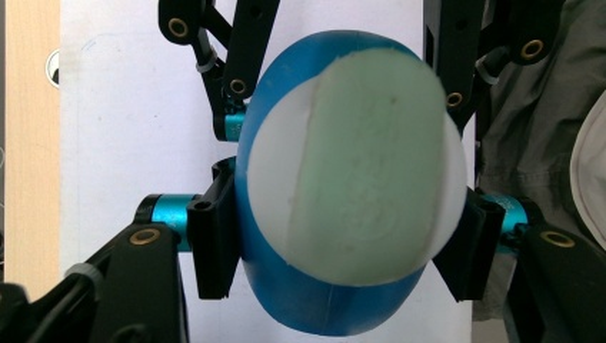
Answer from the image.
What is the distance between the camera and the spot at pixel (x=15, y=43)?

0.408 meters

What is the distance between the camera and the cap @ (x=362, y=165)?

0.061 meters

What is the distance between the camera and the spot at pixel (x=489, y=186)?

0.422 meters

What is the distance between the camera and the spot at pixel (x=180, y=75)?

0.377 meters

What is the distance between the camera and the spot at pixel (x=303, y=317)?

0.086 meters

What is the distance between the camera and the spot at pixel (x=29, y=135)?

0.408 meters

